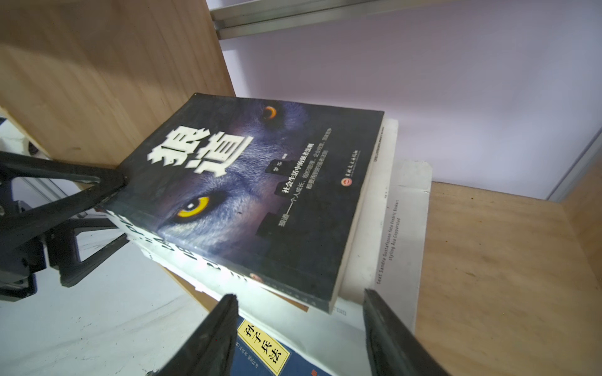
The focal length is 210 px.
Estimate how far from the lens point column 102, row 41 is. 16.5 centimetres
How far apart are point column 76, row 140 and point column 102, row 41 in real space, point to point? 7.5 centimetres
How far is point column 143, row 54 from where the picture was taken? 19.1 centimetres
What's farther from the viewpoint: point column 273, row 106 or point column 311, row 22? point column 311, row 22
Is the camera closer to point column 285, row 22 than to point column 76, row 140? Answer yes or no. no
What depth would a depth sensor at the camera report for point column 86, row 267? 21.3 centimetres
